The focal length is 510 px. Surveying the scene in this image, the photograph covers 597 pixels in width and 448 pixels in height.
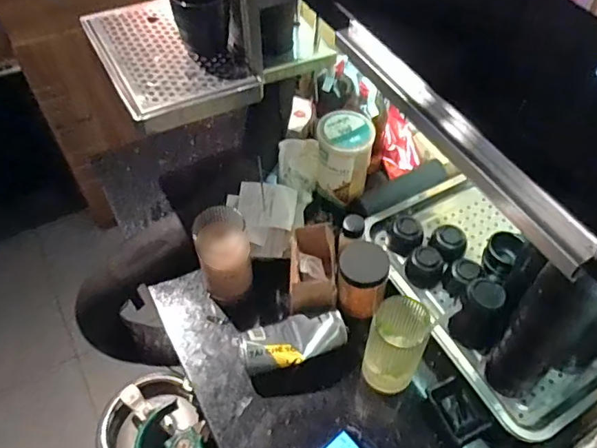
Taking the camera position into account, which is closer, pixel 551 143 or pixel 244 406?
pixel 551 143

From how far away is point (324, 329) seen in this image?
68.0cm

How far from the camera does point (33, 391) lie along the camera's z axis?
139.7cm

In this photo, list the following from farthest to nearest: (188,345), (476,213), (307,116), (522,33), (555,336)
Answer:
(307,116)
(476,213)
(188,345)
(522,33)
(555,336)

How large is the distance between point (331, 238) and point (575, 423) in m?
0.387

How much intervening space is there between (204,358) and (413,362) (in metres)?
0.282

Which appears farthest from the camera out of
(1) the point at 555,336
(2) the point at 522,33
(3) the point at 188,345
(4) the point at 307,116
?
(4) the point at 307,116

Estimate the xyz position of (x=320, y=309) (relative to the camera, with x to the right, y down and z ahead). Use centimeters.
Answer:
(3.2, 11.7, 71.1)

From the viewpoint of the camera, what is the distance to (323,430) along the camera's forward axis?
0.637m

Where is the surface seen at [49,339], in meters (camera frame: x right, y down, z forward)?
(-0.668, 0.310, 1.455)

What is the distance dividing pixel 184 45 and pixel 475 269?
50.6cm

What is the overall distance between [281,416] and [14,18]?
3.484 ft

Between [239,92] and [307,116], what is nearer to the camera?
[239,92]

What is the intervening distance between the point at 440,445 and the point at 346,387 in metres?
0.136

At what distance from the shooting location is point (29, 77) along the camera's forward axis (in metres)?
1.283

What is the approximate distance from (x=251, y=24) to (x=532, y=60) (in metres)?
0.356

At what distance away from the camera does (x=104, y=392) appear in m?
1.419

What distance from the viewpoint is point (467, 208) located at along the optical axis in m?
0.825

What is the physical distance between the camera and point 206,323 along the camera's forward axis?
0.730m

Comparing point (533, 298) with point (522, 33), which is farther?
point (522, 33)

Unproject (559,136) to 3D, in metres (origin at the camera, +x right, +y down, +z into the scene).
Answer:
(0.312, -0.104, 0.588)

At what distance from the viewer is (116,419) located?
1132 millimetres

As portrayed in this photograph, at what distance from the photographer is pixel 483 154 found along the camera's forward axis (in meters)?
0.497
